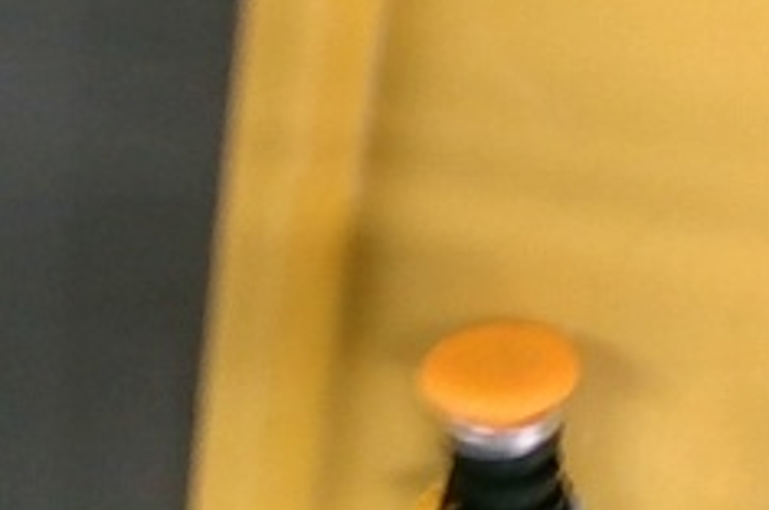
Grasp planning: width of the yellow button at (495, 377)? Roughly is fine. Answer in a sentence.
A gripper closing on the yellow button at (495, 377) needs an opening of about 4 cm.
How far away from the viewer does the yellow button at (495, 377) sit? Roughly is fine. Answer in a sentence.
The camera sees the yellow button at (495, 377) at a depth of 31 cm.
